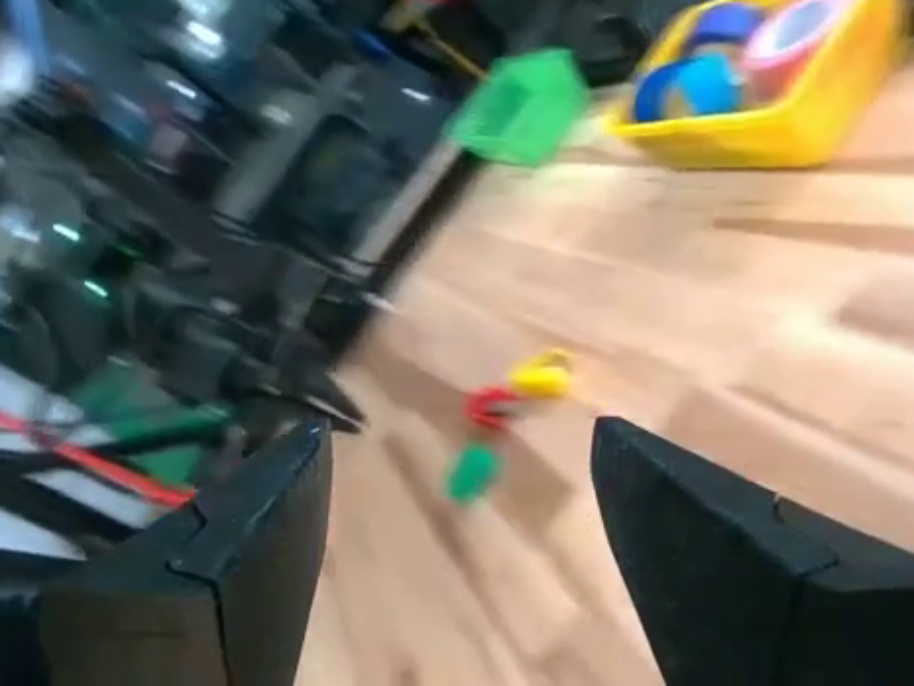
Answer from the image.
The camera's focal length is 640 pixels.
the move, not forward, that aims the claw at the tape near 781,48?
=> Right 19.8 cm; up 8.1 cm
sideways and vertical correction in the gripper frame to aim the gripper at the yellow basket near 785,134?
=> Right 19.0 cm; up 3.6 cm
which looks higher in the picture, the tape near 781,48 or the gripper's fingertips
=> The tape near 781,48
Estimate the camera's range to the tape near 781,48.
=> 35.7 cm
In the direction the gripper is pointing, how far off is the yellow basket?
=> 25.9 cm
